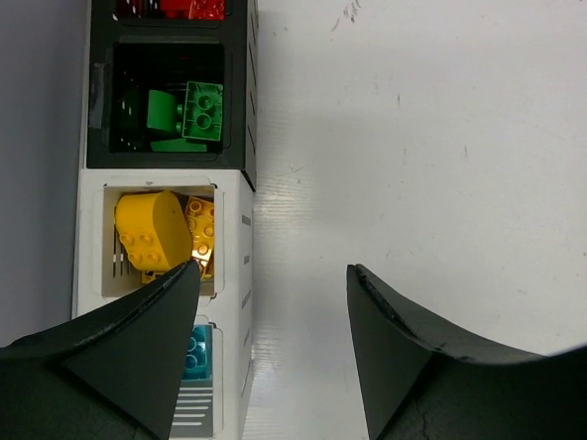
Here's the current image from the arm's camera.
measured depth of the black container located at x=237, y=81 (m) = 0.262
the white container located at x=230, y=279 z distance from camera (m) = 0.255
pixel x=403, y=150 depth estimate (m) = 0.398
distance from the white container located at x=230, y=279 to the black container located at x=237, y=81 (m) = 0.133
